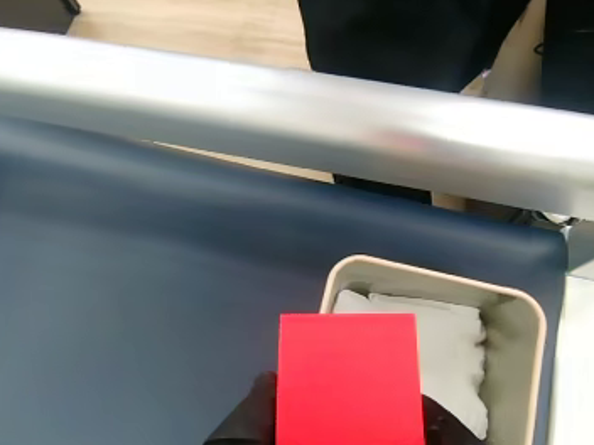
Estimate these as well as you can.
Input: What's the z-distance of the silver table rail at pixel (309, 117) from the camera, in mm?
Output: Around 155 millimeters.
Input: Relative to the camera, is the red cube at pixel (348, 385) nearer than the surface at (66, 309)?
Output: Yes.
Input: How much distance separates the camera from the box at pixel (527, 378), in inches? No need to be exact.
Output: Around 5 inches.
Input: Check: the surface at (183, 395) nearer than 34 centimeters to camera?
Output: Yes.
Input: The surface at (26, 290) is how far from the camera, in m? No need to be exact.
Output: Close to 0.25 meters.
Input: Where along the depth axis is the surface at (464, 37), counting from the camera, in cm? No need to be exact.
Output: 40 centimeters from the camera.
